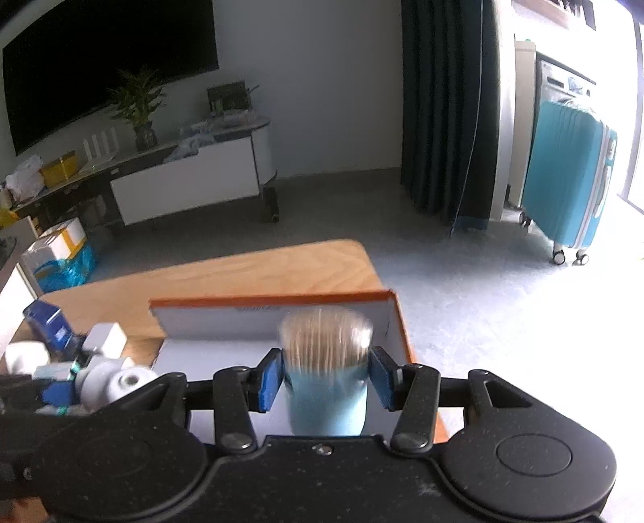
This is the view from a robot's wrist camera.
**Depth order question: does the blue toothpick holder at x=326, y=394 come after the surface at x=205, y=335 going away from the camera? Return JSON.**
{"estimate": false}

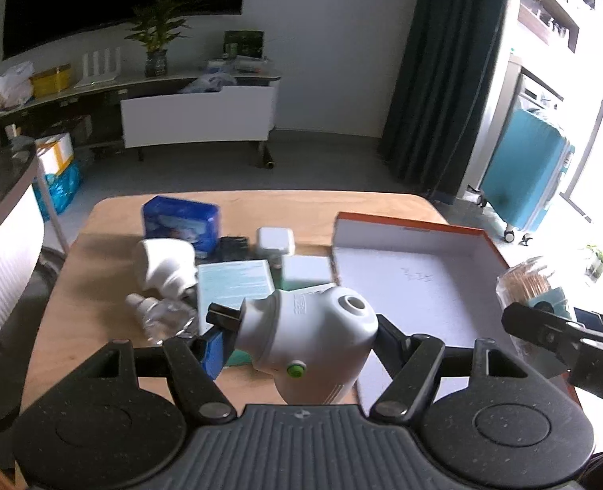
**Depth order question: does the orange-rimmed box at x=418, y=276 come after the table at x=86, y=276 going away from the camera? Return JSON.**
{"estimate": true}

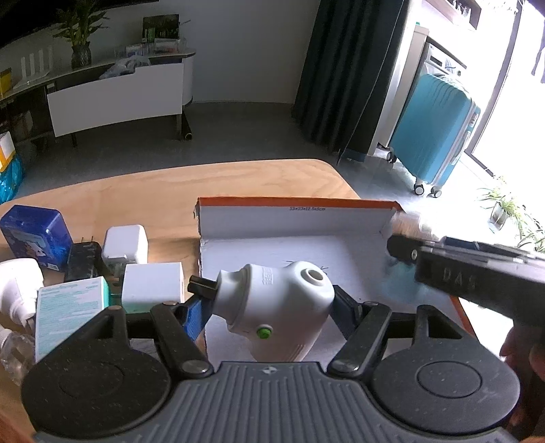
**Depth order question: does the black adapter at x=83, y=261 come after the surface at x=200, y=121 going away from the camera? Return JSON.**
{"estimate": false}

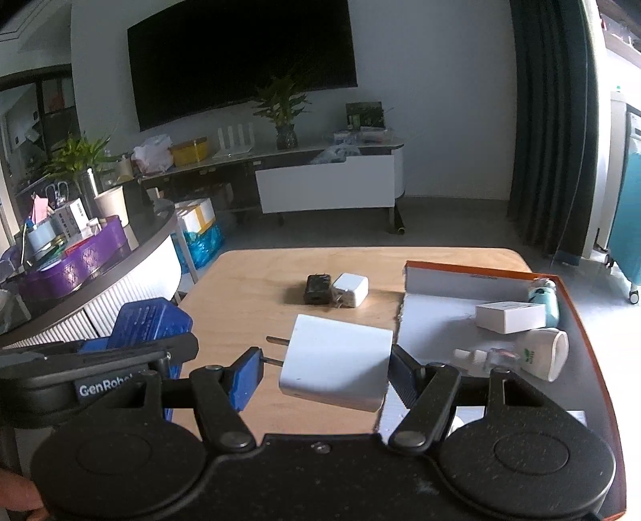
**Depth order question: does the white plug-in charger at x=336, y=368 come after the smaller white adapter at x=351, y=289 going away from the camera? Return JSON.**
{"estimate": false}

